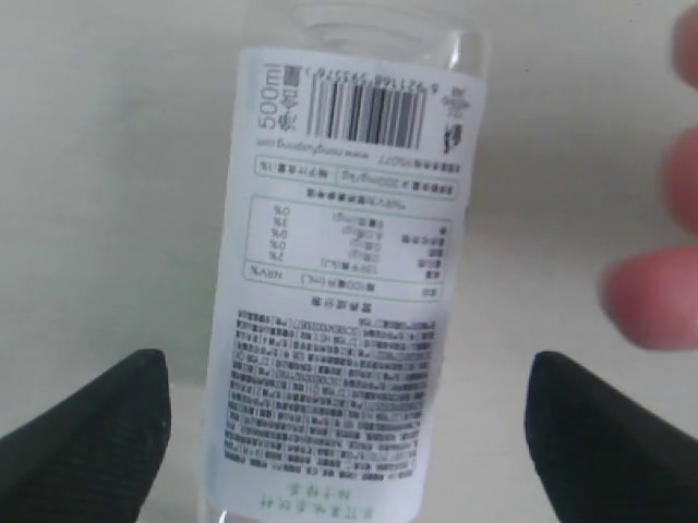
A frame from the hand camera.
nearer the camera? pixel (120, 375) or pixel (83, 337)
pixel (120, 375)
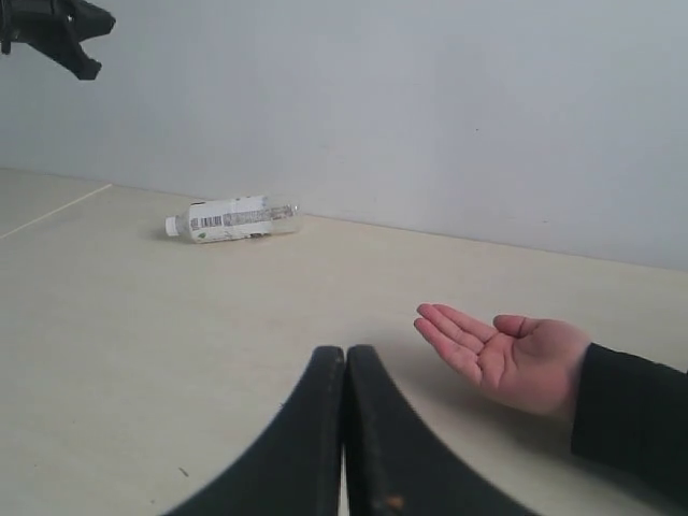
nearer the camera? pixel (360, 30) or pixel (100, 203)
pixel (360, 30)
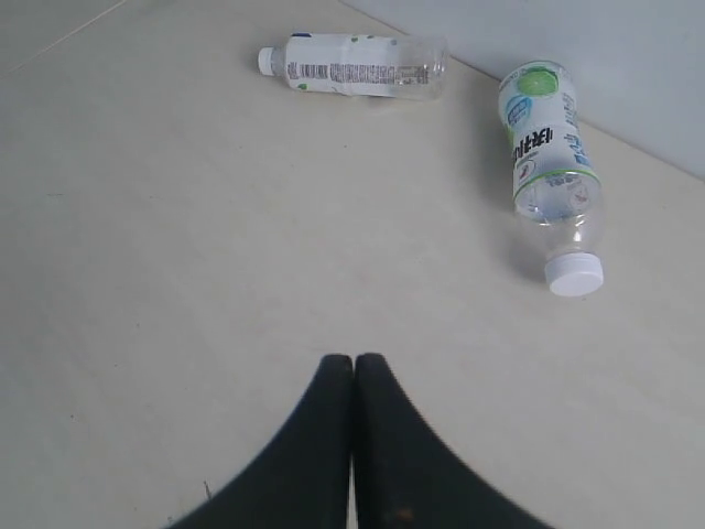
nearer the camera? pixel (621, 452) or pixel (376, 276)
pixel (621, 452)
